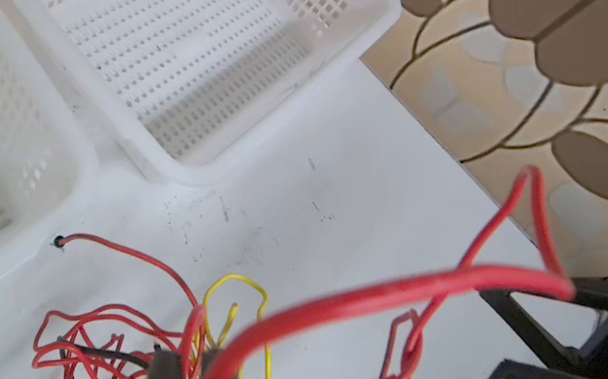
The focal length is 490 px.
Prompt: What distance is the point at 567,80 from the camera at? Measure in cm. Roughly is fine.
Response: 59 centimetres

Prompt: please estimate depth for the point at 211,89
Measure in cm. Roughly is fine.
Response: 48 centimetres

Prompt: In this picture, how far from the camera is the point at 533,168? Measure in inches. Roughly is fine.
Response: 25 inches

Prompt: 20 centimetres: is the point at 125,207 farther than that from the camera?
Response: yes

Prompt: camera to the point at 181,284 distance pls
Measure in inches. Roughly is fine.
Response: 16 inches

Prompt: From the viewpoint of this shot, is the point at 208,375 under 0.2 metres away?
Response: yes

